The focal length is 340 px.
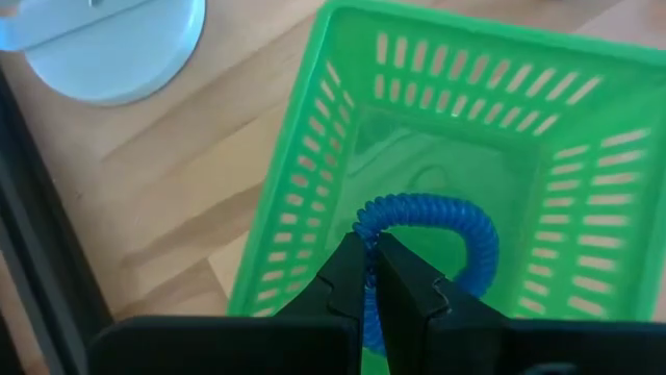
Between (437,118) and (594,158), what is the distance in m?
0.06

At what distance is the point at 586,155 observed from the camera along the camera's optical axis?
0.405 ft

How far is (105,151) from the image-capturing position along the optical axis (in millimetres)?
179

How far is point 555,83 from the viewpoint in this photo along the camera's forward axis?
0.11 m

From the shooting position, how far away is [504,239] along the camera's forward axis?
14.8 cm

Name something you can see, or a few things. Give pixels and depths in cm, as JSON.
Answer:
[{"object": "green basket", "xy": [311, 178], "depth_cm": 13.0}, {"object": "white mug", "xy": [109, 47], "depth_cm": 17.3}]

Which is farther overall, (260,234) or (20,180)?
(20,180)

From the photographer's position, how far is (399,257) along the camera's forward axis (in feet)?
0.28

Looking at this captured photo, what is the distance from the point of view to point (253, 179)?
16.7 centimetres

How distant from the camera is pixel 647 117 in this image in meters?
0.10

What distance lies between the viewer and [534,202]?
0.479 ft

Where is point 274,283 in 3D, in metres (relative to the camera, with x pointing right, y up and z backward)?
(-0.022, -0.034, -0.122)

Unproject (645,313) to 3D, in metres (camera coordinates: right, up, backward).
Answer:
(0.083, -0.033, -0.089)

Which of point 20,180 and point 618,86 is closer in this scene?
point 618,86

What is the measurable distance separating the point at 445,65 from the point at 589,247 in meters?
0.08

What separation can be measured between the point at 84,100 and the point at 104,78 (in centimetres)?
1.6

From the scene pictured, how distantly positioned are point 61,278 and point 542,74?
219 millimetres

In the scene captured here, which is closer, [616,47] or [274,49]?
[616,47]
